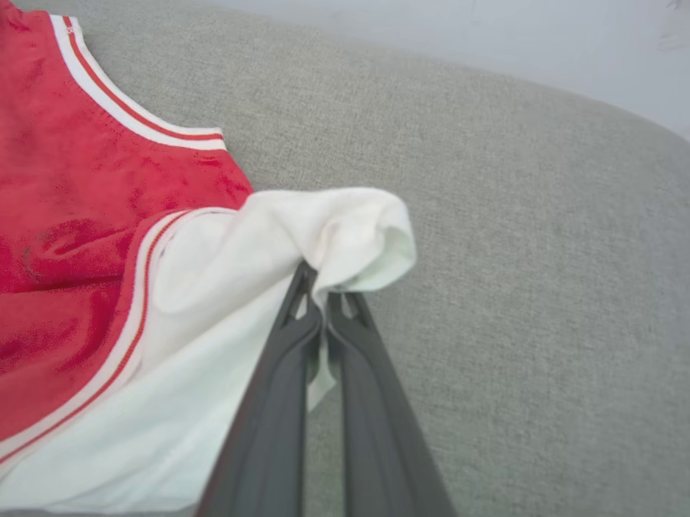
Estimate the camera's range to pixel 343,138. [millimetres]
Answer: Roughly 209 mm from the viewpoint.
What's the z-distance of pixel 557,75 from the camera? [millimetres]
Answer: 438 mm, roughly.
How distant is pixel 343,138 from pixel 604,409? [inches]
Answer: About 7.0 in.
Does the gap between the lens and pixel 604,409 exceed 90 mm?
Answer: Yes.
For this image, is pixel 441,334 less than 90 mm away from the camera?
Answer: No.
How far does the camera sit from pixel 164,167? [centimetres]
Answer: Somewhere near 17.6 cm.
